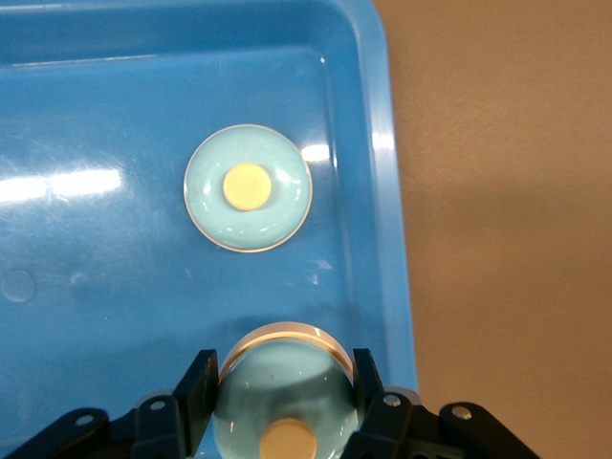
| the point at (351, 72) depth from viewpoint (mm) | 179 |
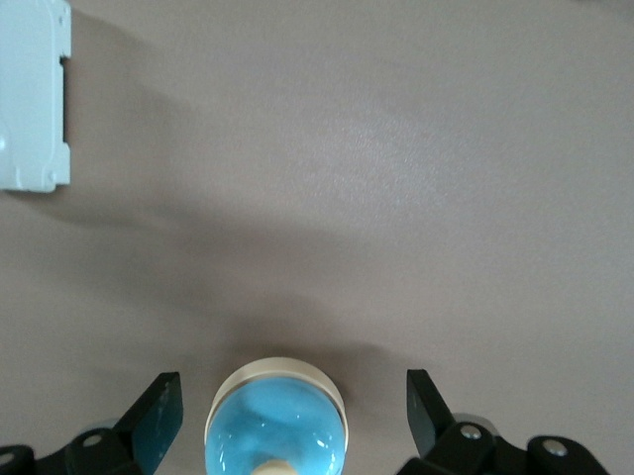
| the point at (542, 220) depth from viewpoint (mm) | 177 |
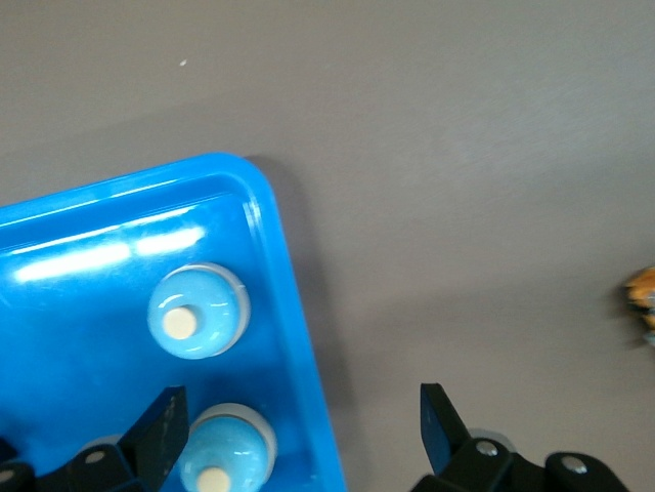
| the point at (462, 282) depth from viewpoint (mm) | 267 |
